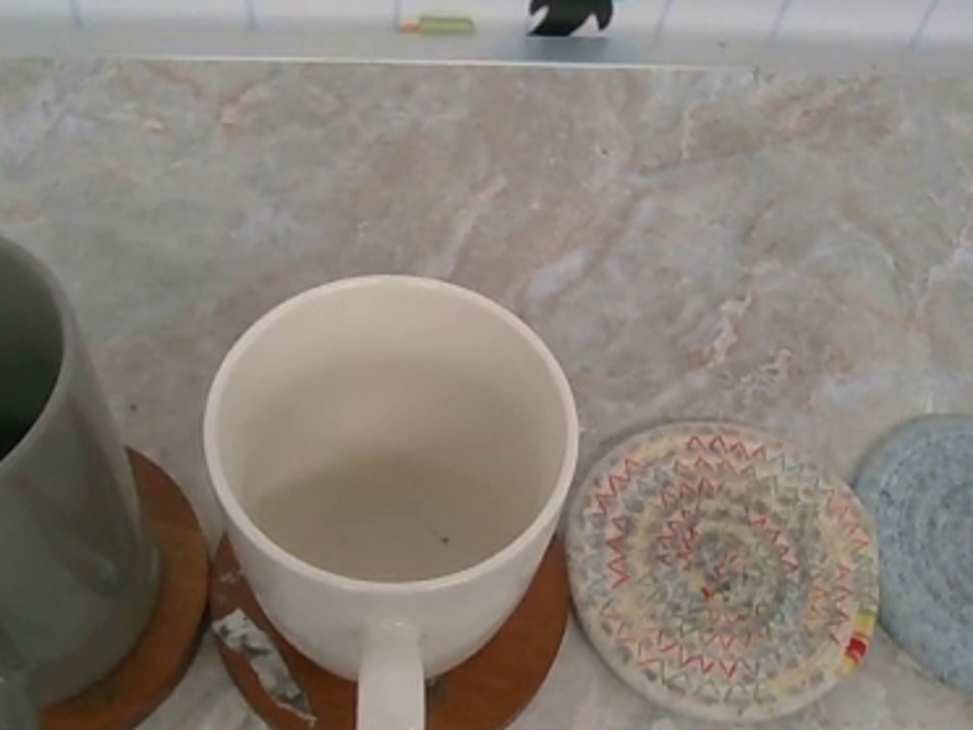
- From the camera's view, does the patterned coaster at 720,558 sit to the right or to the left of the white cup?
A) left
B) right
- B) right
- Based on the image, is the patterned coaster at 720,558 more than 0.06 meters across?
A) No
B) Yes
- B) Yes
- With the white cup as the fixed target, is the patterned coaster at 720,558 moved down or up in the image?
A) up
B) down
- A) up
